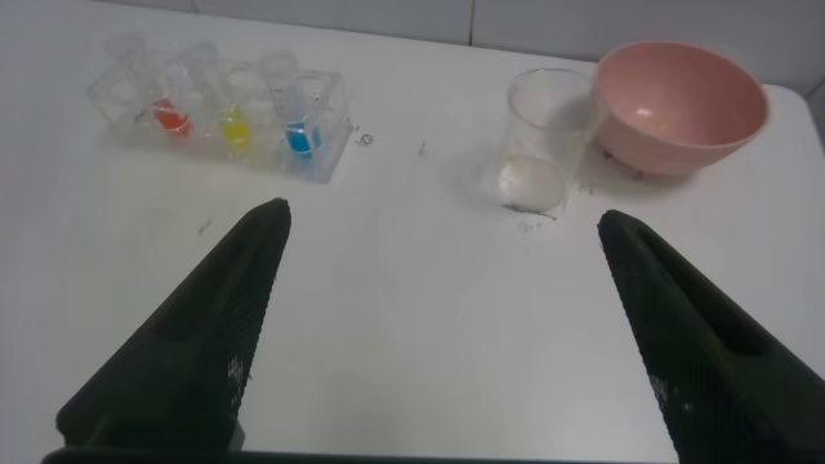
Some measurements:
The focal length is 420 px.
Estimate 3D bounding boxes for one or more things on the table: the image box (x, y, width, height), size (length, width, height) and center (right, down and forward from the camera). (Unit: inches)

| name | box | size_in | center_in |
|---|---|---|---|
| clear glass beaker | [499, 68, 93, 145] | [3.5, 2.9, 3.9] | [4.6, -3.3, 15.1] |

